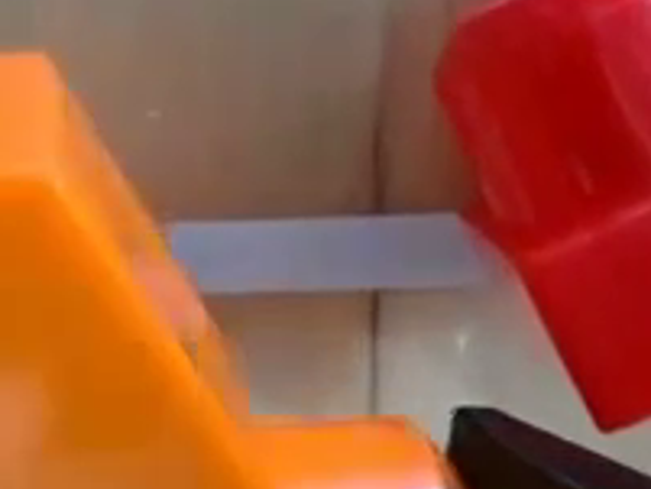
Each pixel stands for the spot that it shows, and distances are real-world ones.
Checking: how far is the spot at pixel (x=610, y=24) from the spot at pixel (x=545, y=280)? About 2.4 cm.
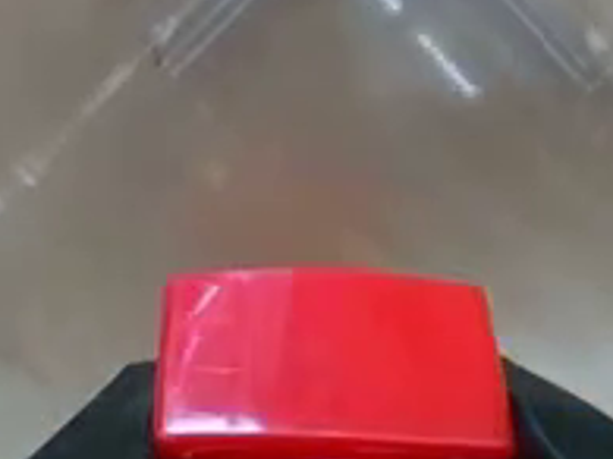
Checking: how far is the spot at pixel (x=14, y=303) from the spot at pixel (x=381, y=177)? About 5.5 cm.
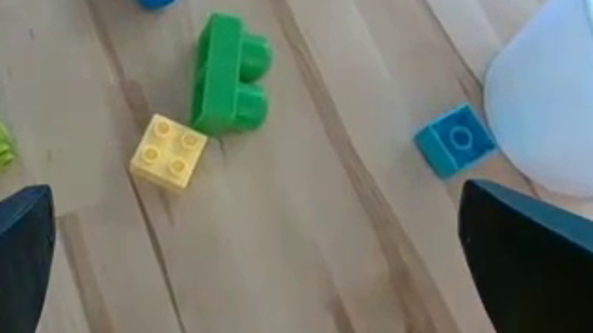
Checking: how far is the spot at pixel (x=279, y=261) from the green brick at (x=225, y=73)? About 10.7 cm.
